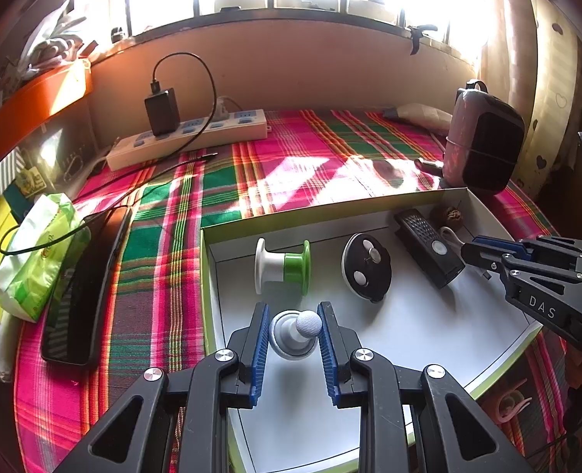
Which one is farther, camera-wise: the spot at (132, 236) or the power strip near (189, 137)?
the power strip near (189, 137)

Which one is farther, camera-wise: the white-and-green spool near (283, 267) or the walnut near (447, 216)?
the walnut

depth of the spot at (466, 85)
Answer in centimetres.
37.9cm

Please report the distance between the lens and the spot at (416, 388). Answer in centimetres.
5.9cm

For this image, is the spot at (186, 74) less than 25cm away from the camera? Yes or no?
no

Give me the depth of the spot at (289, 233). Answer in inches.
6.5in

